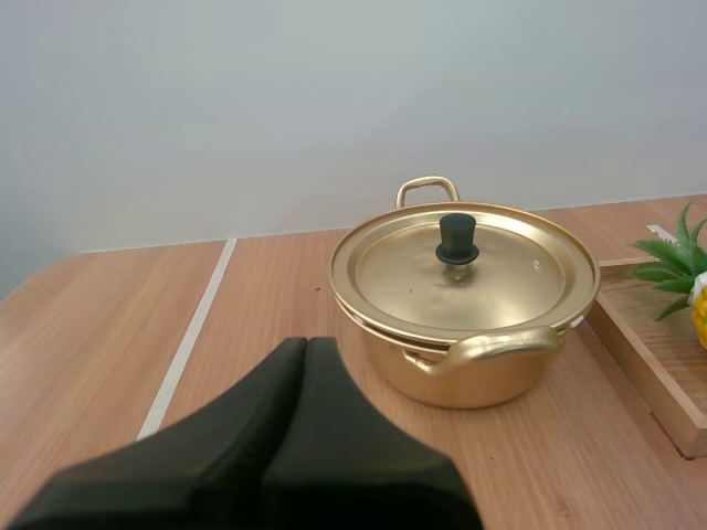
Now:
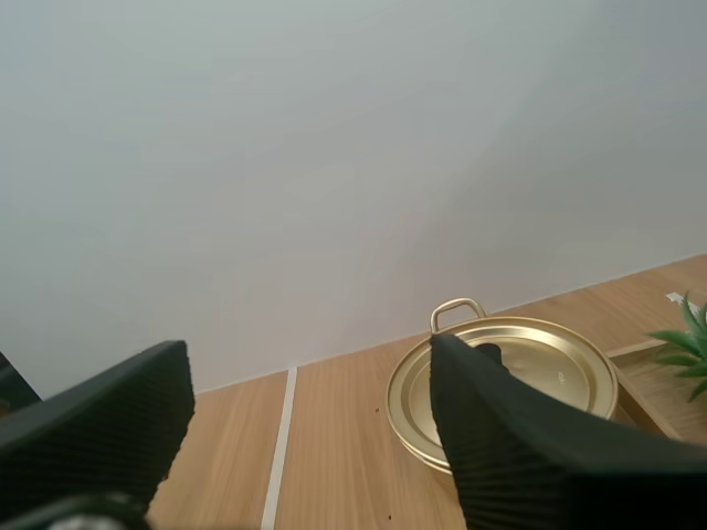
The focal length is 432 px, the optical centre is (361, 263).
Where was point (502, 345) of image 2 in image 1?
[476, 227]
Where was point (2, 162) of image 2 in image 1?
out of view
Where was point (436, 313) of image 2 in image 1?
[405, 188]
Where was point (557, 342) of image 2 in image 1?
[536, 234]
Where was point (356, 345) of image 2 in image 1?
[307, 224]
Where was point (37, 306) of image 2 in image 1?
out of view
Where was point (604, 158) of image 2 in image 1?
[627, 57]
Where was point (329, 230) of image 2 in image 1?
[299, 76]
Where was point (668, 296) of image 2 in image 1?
[649, 227]
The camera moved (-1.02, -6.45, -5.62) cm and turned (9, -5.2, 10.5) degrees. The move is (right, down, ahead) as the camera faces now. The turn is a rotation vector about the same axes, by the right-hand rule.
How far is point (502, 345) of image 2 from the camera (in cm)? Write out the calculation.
Same point in image 1: (476, 227)
Lens distortion: small
With the camera's turn undone = (476, 227) rotated by (-9, 5.2, -10.5) degrees = (516, 270)
Shift in y = 270 - 345 = -75 px
Pixels from centre = 270 - 263 = 7 px
Depth = (focal length * move down - pixels from centre * move ahead) / shift = (432 * (-6.45) - 7 * (-5.62)) / (-75) = (-2786.4 - (-39.34)) / (-75) = -2747.06 / (-75) = 36.6 cm
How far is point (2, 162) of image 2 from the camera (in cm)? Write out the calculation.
Same point in image 1: out of view, so can't triangulate
Depth by eye ≈ 45.0 cm
